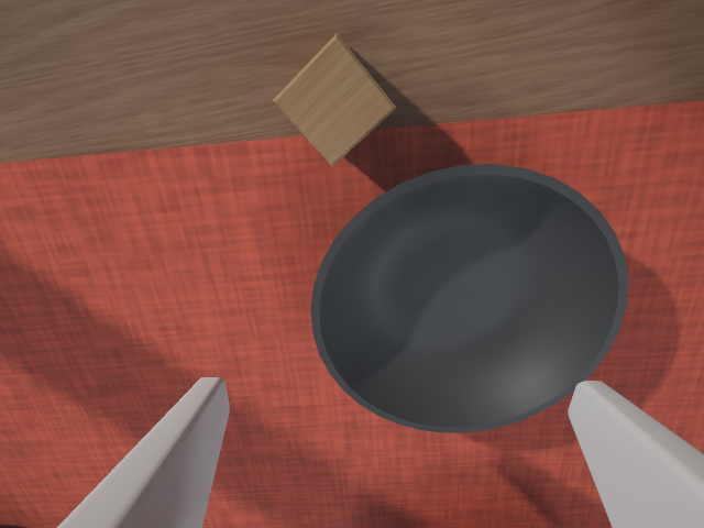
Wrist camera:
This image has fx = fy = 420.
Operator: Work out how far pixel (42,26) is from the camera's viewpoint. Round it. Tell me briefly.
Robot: Somewhere near 13 cm.
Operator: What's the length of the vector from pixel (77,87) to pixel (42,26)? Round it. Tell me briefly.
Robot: Just about 2 cm.
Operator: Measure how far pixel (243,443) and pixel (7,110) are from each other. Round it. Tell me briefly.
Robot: That's roughly 17 cm.
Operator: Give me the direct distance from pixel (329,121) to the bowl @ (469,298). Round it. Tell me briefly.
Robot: My estimate is 9 cm.
